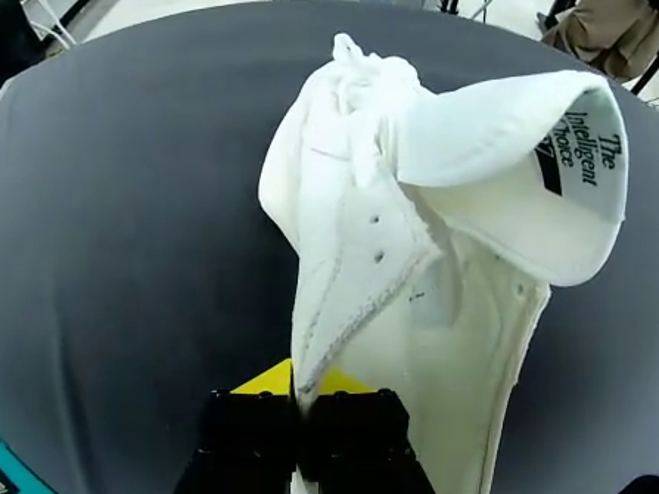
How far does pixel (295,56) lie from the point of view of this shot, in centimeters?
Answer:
The estimated depth of pixel (295,56) from the camera is 27.8 cm.
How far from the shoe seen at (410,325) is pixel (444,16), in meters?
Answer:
Measured point to point, pixel (444,16) and the shoe seen at (410,325) are 0.378 m apart.
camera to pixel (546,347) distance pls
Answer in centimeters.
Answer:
From the viewpoint of this photo, pixel (546,347) is 19.8 cm away.
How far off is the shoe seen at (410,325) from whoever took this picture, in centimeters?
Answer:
The estimated depth of the shoe seen at (410,325) from the camera is 15.9 cm.
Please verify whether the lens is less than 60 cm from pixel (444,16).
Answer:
yes
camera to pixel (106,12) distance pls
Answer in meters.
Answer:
The distance between the lens and pixel (106,12) is 1.649 m.
